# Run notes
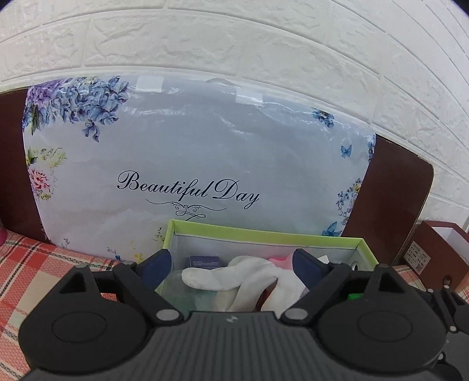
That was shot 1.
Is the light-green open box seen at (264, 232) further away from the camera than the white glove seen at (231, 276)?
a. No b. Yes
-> b
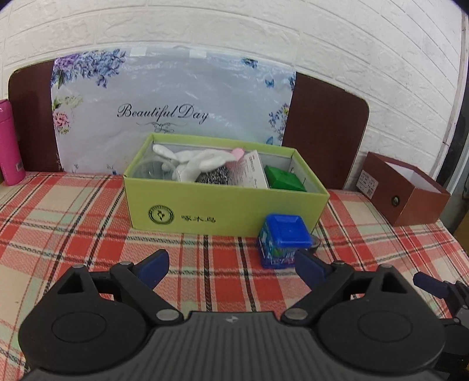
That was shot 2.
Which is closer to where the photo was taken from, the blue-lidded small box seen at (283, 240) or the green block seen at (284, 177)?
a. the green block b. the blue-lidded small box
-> b
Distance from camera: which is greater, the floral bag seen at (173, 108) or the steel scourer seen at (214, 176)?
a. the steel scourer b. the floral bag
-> b
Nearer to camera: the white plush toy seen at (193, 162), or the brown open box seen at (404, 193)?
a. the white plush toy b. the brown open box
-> a
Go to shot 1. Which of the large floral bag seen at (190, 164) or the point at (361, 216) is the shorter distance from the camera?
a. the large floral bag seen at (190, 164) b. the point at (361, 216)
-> a
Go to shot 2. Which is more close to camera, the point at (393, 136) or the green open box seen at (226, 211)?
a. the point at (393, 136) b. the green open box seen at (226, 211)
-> b
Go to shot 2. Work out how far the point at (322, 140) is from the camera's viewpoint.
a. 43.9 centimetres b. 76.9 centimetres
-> a
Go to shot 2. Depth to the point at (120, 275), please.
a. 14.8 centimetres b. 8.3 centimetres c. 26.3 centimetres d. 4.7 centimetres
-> b
